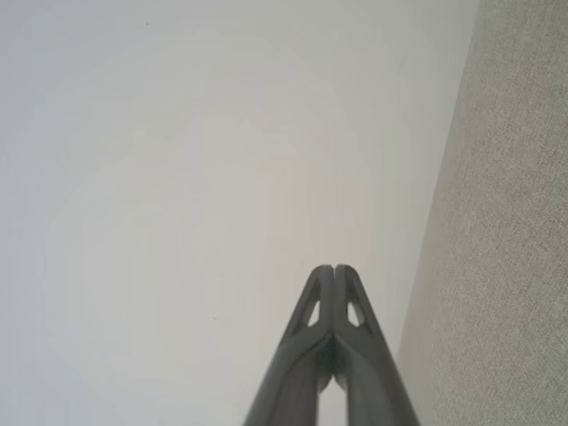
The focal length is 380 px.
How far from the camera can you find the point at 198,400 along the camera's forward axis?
0.850 metres

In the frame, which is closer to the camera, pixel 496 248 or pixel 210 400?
pixel 496 248

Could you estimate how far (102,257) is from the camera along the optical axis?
26.30 inches

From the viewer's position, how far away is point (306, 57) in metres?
0.526

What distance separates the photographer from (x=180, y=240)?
0.658 m

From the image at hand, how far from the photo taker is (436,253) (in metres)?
0.358

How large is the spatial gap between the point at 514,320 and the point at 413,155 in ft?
1.374

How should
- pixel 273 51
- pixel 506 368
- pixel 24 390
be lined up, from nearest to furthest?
pixel 506 368
pixel 273 51
pixel 24 390

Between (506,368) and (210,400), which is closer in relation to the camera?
(506,368)

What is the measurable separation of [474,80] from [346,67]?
0.267m

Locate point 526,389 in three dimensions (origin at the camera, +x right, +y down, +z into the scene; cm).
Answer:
(13.3, 9.8, 19.6)

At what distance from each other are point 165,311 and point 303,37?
0.527 m

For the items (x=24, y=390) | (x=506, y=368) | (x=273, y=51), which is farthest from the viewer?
(x=24, y=390)

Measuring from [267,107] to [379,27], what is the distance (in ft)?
0.626

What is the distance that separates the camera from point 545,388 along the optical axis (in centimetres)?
17.9

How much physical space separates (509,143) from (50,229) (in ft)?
2.155

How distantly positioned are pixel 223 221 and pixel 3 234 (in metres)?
0.339

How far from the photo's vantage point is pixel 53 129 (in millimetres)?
562

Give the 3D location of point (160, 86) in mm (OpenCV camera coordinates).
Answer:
(-168, -173, 542)

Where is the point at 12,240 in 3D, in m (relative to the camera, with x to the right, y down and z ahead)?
(-0.425, 0.044, 0.647)

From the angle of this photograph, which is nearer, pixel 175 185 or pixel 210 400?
pixel 175 185

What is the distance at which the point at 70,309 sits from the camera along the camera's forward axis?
71.9 centimetres

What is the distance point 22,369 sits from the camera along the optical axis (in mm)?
775
